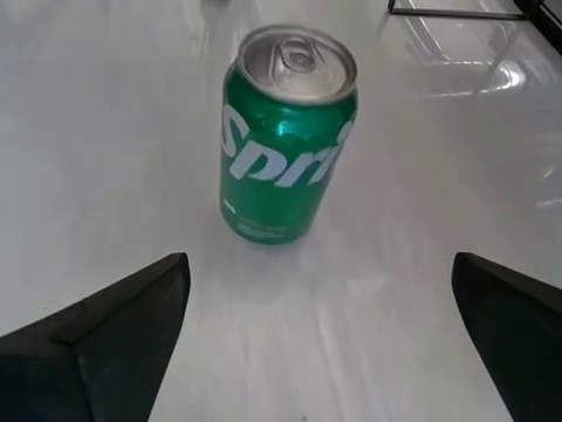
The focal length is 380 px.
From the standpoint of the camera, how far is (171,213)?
10.23 inches

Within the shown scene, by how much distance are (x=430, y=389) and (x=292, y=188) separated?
0.14m

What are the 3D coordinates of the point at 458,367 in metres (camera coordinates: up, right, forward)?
(-0.096, 0.109, 0.229)

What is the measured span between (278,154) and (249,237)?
0.08 m

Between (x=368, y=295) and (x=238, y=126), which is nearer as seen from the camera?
(x=238, y=126)

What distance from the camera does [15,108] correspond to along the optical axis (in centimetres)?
29.2

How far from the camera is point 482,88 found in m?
0.39

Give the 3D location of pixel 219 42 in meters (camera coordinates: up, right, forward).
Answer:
(0.164, -0.060, 0.370)

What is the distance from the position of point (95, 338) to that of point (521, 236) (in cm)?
31.4

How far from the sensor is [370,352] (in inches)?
8.93

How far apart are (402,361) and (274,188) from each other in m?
0.13

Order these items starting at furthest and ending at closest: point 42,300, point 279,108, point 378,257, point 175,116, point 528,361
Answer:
point 175,116 > point 378,257 > point 42,300 > point 279,108 > point 528,361

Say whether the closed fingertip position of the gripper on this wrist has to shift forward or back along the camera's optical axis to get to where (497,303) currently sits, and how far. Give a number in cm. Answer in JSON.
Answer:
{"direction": "back", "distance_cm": 2.1}

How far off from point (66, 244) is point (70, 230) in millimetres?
10

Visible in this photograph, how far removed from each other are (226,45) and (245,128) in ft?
0.76

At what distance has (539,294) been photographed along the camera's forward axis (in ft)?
0.25

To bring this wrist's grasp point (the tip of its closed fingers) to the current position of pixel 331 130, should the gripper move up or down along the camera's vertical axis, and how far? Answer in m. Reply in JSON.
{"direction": "up", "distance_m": 0.055}

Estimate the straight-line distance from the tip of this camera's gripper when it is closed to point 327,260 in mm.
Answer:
150

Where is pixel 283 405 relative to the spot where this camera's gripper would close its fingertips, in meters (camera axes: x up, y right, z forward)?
(-0.087, -0.011, 0.097)

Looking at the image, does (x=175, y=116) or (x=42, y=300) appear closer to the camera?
(x=42, y=300)

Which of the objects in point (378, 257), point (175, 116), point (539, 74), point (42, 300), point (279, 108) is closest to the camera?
point (279, 108)

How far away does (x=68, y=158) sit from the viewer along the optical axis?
27.3 centimetres

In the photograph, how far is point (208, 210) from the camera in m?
0.27

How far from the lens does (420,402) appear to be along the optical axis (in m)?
0.21

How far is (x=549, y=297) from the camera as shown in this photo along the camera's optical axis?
0.246ft

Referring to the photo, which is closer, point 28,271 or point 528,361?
point 528,361

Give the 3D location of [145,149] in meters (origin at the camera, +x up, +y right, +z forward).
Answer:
(0.046, -0.102, 0.287)
